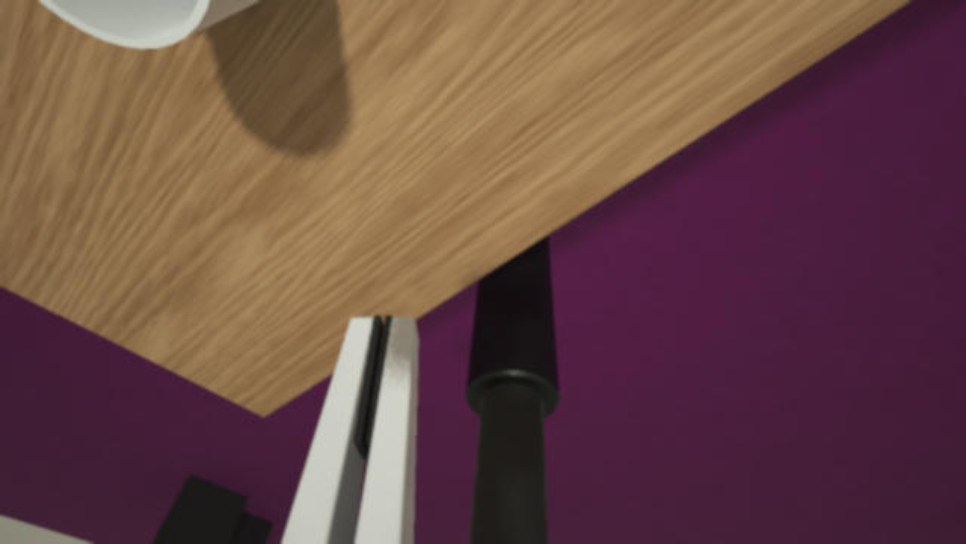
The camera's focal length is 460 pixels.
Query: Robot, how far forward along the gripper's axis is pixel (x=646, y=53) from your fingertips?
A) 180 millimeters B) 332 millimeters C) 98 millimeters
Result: A)
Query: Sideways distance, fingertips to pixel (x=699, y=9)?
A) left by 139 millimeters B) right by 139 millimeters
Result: B)
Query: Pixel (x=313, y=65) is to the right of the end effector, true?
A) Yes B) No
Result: B)
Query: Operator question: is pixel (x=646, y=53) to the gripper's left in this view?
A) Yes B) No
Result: B)
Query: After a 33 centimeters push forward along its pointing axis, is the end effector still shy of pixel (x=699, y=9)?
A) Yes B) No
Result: B)
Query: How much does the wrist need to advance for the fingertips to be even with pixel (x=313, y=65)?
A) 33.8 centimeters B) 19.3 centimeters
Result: B)
